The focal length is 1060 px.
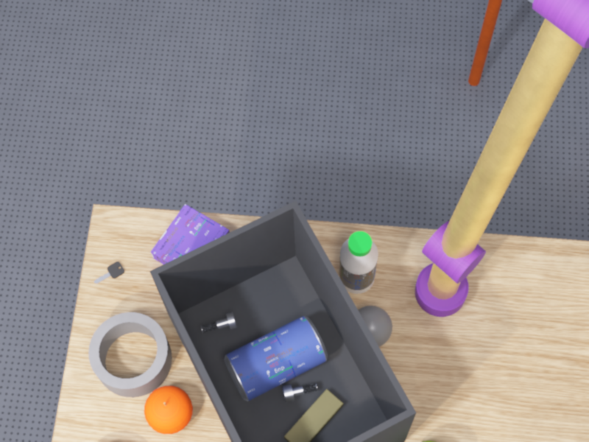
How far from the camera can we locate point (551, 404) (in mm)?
1383

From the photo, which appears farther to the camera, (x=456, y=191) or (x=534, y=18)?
(x=534, y=18)

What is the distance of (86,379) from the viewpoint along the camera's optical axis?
1.41m

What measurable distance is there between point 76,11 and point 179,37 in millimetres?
281

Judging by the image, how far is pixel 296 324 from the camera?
136.7 cm

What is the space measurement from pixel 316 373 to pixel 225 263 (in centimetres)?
19.2

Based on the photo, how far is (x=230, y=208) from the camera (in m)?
2.50

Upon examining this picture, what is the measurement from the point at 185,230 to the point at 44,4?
58.29 inches

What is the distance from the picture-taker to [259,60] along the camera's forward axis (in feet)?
8.70

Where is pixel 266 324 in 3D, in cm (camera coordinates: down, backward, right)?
(14.0, -142.9, -3.7)

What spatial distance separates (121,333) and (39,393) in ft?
3.28

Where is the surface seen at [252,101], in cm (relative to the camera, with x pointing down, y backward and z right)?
(-29.5, -260.9, -10.4)

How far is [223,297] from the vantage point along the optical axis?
1.45 metres

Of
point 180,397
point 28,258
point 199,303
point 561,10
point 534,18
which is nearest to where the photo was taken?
point 561,10

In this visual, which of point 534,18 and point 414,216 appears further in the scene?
point 534,18

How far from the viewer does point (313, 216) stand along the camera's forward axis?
2487 mm

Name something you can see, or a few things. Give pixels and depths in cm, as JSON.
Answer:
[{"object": "block", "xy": [314, 418], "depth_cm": 136.3}, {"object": "can", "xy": [276, 358], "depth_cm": 134.4}]

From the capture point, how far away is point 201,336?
4.674ft
